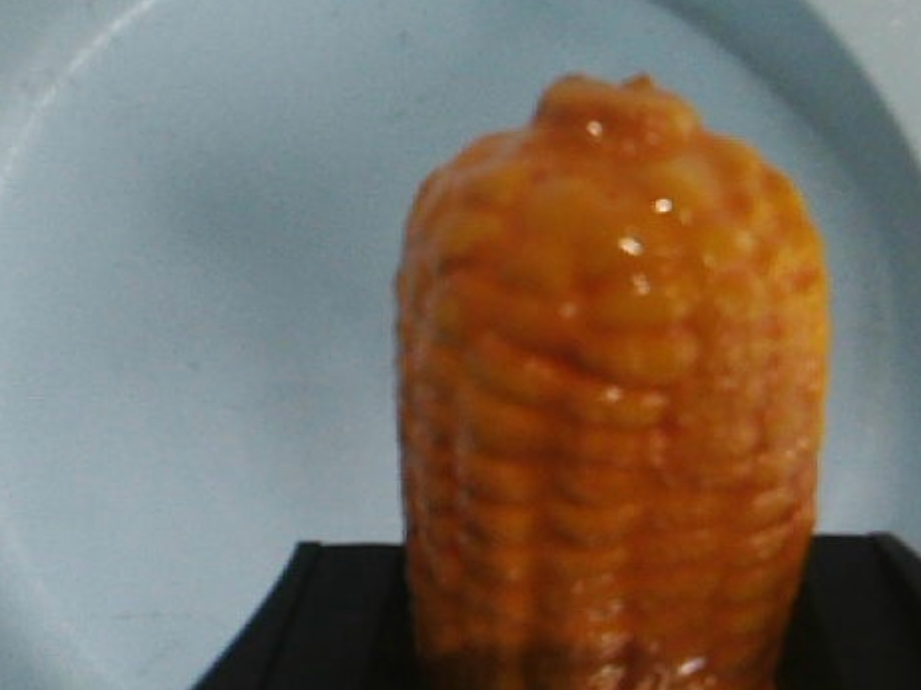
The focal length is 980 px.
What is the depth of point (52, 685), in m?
0.179
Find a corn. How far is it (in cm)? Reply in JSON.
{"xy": [607, 389], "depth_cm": 8.6}
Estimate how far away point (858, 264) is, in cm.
16.4
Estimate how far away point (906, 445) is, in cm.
16.7
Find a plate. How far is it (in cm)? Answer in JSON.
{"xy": [188, 292], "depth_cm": 16.9}
